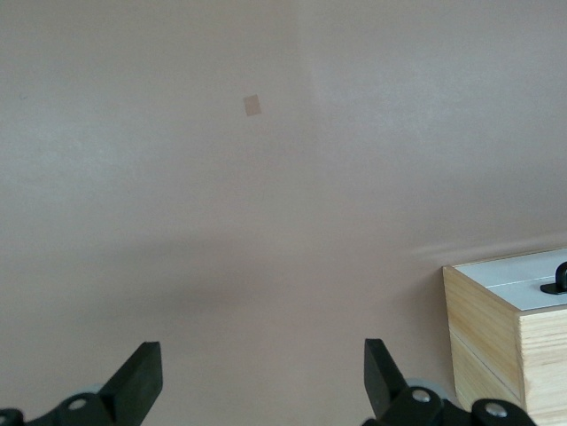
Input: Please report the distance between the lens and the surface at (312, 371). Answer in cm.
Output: It's about 62.3 centimeters away.
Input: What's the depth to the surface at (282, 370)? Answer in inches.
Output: Depth: 24.4 inches.
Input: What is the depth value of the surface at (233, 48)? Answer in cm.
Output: The camera is 53.8 centimeters from the surface at (233, 48).
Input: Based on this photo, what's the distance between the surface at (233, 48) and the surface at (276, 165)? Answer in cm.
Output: 19.5 centimeters
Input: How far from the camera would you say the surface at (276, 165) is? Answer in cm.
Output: 56.7 centimeters or so.
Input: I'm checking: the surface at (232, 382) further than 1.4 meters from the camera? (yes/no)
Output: No.
